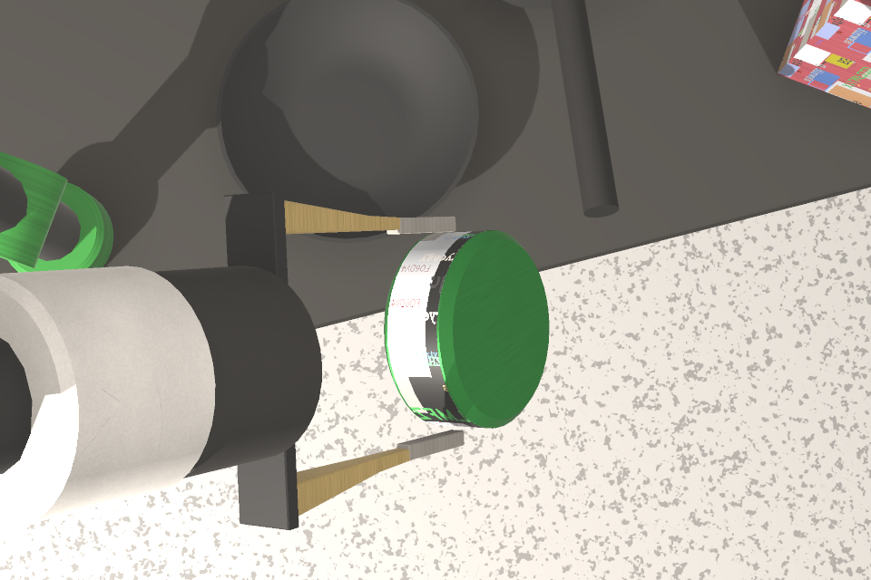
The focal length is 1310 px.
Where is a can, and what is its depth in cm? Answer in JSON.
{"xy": [466, 329], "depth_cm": 53.5}
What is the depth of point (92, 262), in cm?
88.3
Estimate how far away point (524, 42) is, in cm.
93.2
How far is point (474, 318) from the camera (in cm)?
54.0
